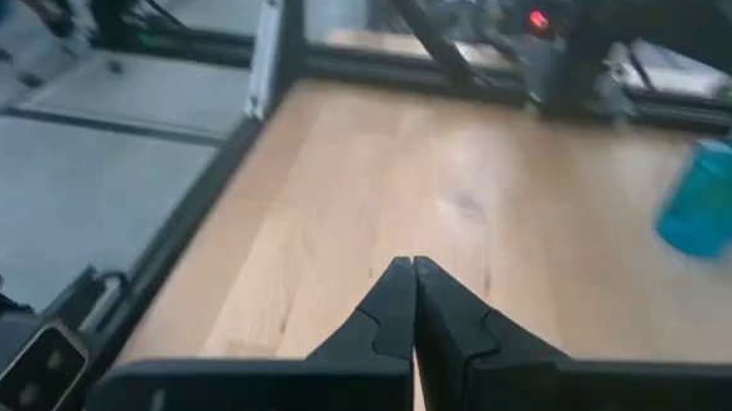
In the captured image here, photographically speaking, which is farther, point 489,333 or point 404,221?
point 404,221

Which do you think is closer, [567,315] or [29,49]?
[567,315]

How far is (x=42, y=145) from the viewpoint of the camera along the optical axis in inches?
64.60

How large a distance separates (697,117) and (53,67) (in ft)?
8.693

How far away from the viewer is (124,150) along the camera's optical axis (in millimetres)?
1639

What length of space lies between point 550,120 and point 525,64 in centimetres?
10.0

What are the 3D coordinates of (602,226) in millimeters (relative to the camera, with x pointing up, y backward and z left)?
(-18, -361, -210)

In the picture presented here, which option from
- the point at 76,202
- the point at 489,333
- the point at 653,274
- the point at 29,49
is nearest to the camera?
the point at 489,333

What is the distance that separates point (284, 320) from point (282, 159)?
7.17 inches

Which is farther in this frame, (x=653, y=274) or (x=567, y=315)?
(x=653, y=274)

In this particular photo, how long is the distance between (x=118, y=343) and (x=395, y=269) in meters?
0.238

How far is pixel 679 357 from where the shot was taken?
271 millimetres

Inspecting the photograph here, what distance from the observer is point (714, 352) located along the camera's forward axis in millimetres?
275

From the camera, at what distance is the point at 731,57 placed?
11.01 inches

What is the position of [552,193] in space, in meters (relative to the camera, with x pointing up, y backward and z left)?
(0.012, -0.391, -0.178)

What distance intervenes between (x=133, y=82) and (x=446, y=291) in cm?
236.8

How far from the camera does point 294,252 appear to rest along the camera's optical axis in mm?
317

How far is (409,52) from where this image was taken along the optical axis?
1.988 ft

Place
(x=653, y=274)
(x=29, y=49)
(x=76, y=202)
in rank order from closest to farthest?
(x=653, y=274), (x=76, y=202), (x=29, y=49)

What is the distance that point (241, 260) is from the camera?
1.012 ft

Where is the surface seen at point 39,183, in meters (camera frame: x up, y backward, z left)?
(0.080, -1.481, 1.188)

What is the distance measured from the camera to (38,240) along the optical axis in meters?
1.288

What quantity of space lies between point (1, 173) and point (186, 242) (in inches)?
66.78
